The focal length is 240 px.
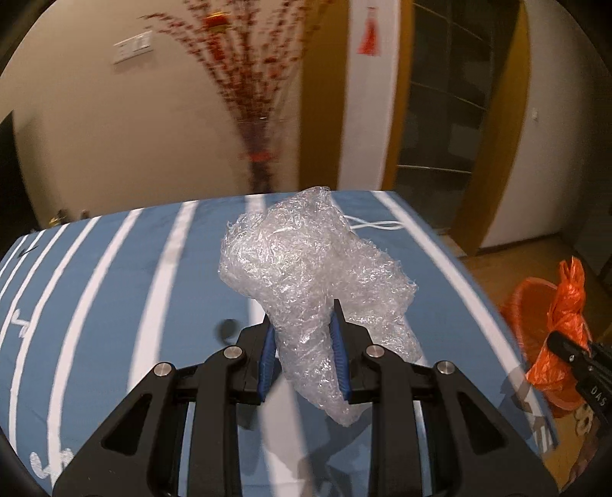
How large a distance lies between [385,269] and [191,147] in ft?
2.736

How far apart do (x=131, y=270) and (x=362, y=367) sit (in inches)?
13.21

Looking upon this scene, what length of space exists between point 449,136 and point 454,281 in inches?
52.94

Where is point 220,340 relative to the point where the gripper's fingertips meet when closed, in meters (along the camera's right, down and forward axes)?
(-0.083, 0.055, 0.078)

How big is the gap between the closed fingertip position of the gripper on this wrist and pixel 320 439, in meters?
0.116

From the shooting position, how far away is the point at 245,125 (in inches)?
17.07

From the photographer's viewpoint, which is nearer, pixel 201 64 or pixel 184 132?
pixel 201 64

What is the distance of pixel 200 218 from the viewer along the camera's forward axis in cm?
38.0

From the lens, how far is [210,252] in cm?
31.2

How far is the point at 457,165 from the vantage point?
1297 millimetres

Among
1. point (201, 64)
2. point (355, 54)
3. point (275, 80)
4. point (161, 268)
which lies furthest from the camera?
point (355, 54)

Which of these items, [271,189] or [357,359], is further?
[271,189]

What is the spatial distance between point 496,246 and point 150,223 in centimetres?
224.2

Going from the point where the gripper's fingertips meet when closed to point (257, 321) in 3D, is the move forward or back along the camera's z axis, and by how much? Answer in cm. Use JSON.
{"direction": "forward", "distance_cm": 10.0}

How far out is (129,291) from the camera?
241 millimetres

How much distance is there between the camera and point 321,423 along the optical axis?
15.1 centimetres

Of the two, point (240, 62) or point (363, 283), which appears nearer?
point (363, 283)

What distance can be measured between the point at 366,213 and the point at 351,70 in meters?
0.608

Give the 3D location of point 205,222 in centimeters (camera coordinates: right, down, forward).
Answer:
(-16.8, -4.4, 37.0)

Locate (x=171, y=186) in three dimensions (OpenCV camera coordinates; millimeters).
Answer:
(-521, -240, 789)

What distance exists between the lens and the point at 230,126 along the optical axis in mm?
715

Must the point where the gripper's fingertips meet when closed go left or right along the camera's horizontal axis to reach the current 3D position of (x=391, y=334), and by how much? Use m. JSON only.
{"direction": "right", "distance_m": 0.047}

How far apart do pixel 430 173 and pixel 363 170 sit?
2.334 feet

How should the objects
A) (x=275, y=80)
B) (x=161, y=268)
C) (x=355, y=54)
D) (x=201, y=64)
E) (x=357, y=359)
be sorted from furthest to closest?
(x=355, y=54)
(x=201, y=64)
(x=275, y=80)
(x=161, y=268)
(x=357, y=359)

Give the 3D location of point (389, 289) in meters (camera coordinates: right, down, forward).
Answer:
(0.050, 0.024, 0.130)

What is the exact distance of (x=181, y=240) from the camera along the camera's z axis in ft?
1.085

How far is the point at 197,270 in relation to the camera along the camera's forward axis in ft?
0.926
